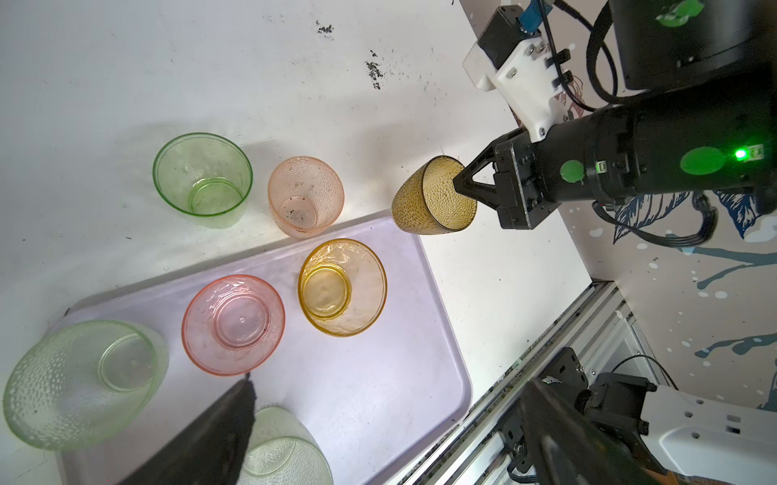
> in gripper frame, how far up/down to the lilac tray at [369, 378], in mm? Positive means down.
203
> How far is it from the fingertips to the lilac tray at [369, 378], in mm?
260
